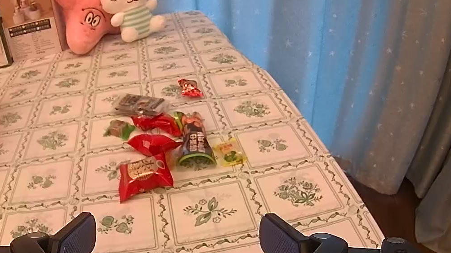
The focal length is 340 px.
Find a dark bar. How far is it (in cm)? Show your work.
Position in the image: (140, 104)
Edges: (113, 103), (168, 109)
Span in pixels = sqrt((168 - 113)^2 + (109 - 103)^2) = 55 px
Actual span ≈ 8.8 cm
Distance from the camera = focal length * actual span / span in pixels = 340 * 8.8 / 55 = 54.4 cm
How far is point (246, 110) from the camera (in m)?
0.500
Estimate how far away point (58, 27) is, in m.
0.752
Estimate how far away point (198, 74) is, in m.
0.601
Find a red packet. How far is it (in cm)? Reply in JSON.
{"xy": [145, 175], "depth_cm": 36.8}
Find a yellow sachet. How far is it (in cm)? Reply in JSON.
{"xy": [230, 154], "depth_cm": 40.8}
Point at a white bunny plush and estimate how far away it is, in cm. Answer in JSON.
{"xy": [131, 1], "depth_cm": 71.2}
